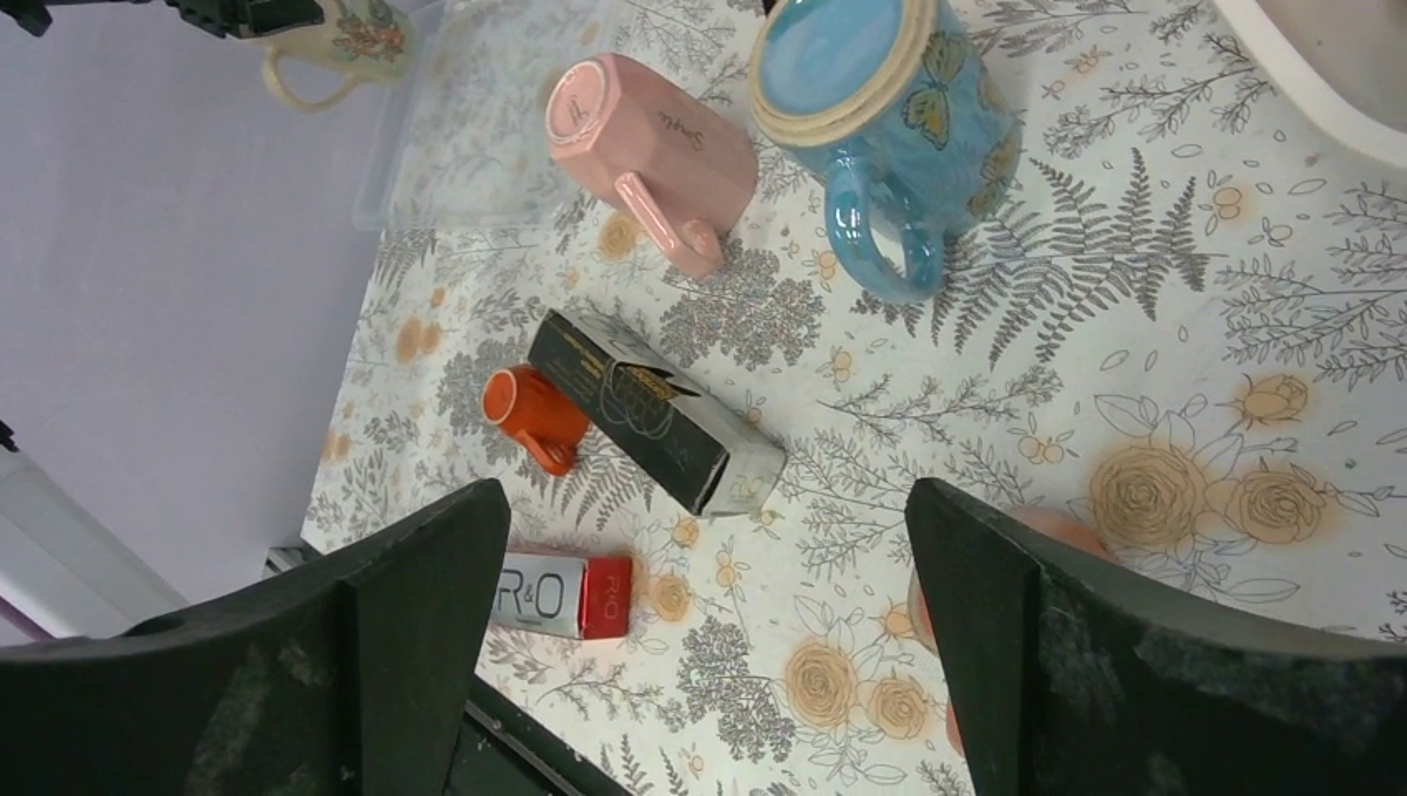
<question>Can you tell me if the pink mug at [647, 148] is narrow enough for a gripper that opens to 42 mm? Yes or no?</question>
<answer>No</answer>
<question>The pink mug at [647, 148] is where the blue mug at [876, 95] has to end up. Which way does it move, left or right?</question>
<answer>left</answer>
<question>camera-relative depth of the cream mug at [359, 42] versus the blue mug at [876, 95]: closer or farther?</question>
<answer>farther</answer>
